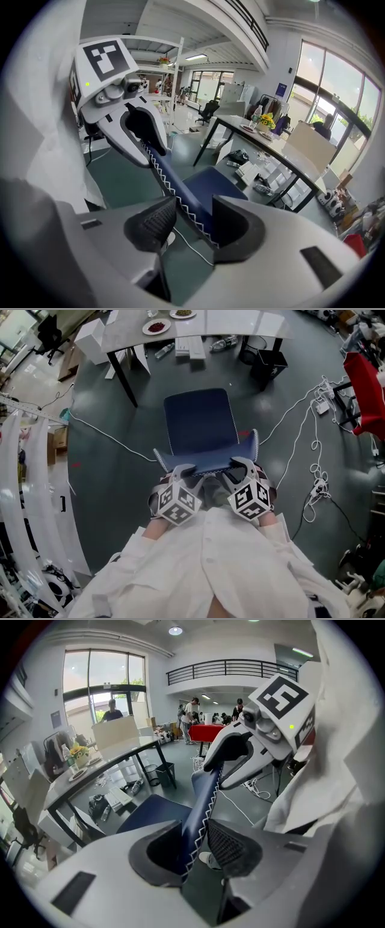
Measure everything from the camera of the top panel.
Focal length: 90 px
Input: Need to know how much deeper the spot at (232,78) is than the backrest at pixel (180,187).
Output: 3.13 m
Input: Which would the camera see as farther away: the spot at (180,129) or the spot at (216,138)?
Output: the spot at (180,129)
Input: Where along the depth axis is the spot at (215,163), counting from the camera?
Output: 1.42 m
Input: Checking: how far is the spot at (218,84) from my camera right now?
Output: 4.07 m
